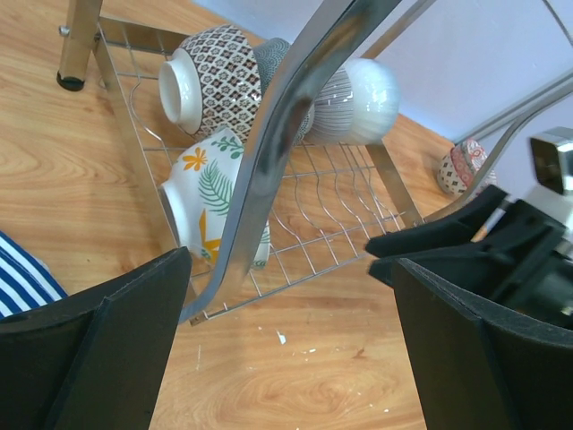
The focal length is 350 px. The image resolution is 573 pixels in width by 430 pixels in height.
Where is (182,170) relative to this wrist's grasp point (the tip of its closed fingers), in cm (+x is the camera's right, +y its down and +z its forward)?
(-7.8, -5.2, 10.0)

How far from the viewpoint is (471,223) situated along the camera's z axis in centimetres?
28.9

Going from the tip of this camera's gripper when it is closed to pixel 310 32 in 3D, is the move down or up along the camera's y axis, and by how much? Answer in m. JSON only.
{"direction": "up", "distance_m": 0.080}

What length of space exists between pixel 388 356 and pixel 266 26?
21.80 inches

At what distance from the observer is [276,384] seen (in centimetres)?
34.6

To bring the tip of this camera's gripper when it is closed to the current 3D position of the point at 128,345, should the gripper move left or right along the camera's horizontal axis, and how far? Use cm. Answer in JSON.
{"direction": "left", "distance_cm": 4.5}

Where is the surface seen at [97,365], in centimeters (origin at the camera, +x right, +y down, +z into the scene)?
(-4.6, 3.5, 8.2)

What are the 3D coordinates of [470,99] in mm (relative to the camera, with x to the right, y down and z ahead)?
(423, -281, 822)

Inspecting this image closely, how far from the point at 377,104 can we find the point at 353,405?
0.36 meters

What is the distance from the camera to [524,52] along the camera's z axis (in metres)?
0.71

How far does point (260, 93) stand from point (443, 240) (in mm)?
201

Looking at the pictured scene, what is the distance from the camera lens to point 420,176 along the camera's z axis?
2.380 ft

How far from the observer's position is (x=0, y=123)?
0.964ft

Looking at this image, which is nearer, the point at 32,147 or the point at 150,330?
the point at 150,330

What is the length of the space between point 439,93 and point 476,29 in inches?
6.33

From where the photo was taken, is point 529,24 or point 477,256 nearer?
point 477,256

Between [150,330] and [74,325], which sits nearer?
[74,325]

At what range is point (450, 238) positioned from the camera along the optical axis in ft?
0.96

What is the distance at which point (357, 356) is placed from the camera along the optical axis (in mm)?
424

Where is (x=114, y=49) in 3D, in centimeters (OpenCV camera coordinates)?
(-20.3, -19.2, 39.4)

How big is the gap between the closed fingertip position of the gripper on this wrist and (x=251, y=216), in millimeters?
33

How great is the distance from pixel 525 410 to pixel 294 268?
35.8 cm

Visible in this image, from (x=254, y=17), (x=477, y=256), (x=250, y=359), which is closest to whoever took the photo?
(x=477, y=256)

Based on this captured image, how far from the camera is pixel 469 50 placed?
693 mm

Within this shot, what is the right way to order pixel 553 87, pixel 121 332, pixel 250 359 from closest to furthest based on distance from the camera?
pixel 121 332
pixel 250 359
pixel 553 87

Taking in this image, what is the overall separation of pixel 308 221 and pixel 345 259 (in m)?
0.07

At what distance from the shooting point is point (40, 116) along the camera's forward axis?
315 mm
